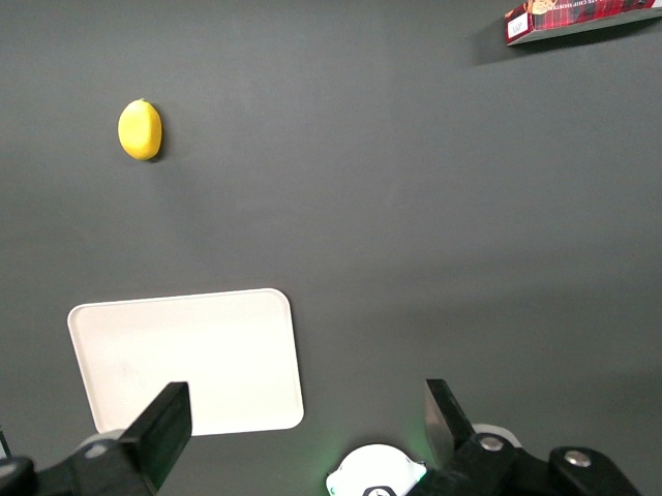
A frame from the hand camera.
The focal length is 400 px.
Query: Tell me the distance from the viewpoint to the red cookie box at pixel x=580, y=20. Roughly is fine. Write numbers in words.
Result: fifty centimetres
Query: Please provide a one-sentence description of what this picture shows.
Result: The picture shows a plain grey surface holding a yellow lemon-like object, a shallow pale rectangular tray and part of a red patterned box, with black gripper parts and a white rounded object along the bottom edge.
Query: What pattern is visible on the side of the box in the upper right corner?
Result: The side of the box bears a tartan-style check pattern.
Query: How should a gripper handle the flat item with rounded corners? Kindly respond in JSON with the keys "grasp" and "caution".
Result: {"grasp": "Pinch the rim along one edge", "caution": "Keep it level while lifting and avoid bending it"}
Query: what depth is the spot at x=307, y=330 at
Roughly is fine. Write numbers in words.
Result: sixty-five centimetres
Query: Quick one: depth of the spot at x=88, y=365? Roughly is fine. Write numbers in words.
Result: sixty-six centimetres
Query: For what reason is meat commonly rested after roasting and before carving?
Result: Resting allows the juices to redistribute, so that less liquid is lost when the meat is carved.
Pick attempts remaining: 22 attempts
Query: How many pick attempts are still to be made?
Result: There are 22 pick attempts remaining.
